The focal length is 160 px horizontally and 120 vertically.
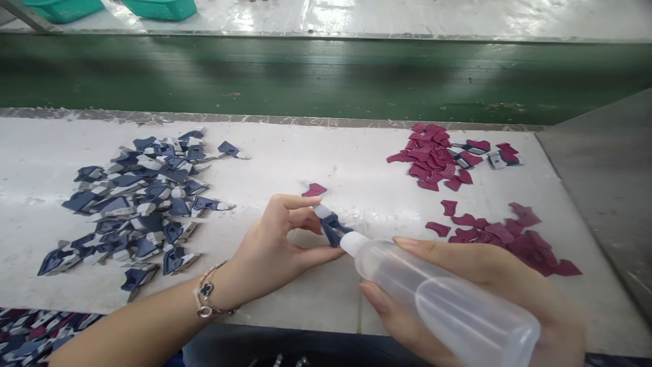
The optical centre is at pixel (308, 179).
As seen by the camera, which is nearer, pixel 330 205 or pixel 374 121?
pixel 330 205

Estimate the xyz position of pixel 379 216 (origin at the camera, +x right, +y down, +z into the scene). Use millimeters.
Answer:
(111, 77, 250)

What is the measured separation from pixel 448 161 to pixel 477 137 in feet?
0.32

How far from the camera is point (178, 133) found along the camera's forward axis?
0.32 m

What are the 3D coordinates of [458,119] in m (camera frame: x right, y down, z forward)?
(0.314, -0.167, 0.333)

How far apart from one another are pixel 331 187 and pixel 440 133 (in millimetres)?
247

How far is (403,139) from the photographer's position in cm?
30.5

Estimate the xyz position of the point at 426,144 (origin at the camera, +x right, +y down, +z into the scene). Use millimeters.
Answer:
(216, -84, 291)

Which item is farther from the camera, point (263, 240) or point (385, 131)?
point (385, 131)

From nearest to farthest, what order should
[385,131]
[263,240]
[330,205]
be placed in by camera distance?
[263,240]
[330,205]
[385,131]

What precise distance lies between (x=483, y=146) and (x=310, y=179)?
31.2 cm

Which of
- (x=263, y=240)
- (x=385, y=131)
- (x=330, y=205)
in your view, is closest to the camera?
(x=263, y=240)

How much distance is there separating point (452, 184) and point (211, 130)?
46.2cm

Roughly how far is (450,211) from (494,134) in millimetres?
234

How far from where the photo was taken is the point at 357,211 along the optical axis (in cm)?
25.4

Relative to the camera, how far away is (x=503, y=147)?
29.4cm

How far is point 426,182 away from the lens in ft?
0.88

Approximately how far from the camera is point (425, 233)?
237 mm

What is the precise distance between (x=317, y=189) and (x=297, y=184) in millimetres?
42

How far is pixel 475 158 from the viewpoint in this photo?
0.27 meters

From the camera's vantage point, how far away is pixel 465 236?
235mm

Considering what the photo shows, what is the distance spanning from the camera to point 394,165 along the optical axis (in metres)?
0.28
